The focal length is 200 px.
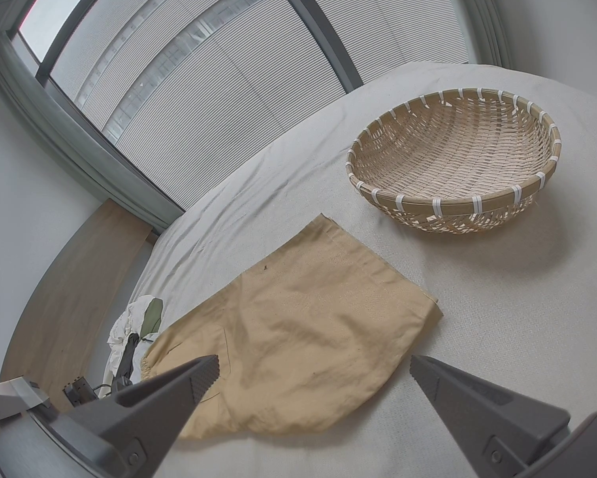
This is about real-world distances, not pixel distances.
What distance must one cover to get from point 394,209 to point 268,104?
1.210m

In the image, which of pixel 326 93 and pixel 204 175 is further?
pixel 204 175

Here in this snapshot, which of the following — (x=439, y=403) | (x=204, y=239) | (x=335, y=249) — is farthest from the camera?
(x=204, y=239)

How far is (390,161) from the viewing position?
31.8 cm

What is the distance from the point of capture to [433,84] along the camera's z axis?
1.576 ft

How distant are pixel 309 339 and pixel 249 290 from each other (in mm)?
152

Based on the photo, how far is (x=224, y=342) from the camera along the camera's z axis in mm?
293

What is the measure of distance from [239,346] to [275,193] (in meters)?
0.396

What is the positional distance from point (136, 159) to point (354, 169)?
1546mm

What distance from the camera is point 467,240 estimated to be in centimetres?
18.2

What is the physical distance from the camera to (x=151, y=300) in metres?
0.602

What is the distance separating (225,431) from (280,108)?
138.0cm

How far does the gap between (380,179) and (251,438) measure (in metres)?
0.406

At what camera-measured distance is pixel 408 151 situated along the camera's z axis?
31.6 centimetres

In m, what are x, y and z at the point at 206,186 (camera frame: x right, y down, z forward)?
(-0.639, -0.366, 1.355)

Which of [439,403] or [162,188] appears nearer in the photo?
[439,403]

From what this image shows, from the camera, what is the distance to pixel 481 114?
22.3cm

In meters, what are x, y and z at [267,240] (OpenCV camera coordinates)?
(-0.064, 0.004, 0.424)

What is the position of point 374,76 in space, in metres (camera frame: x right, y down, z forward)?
(0.408, -0.919, 0.941)

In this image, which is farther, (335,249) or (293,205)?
(293,205)

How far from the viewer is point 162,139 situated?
112.5 cm

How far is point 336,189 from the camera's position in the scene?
1.298 feet

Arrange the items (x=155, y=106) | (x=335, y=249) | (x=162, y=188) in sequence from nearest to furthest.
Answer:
(x=335, y=249)
(x=155, y=106)
(x=162, y=188)
